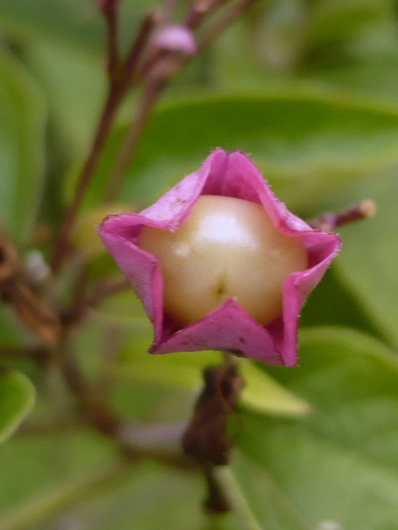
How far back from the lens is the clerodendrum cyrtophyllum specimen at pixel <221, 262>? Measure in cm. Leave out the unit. 4.8
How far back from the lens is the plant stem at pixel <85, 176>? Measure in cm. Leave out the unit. 6.9
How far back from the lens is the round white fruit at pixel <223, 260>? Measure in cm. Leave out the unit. 4.8
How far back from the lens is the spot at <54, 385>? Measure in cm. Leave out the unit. 8.4
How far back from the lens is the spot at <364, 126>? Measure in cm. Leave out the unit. 8.6
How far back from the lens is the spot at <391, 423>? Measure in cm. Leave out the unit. 7.1
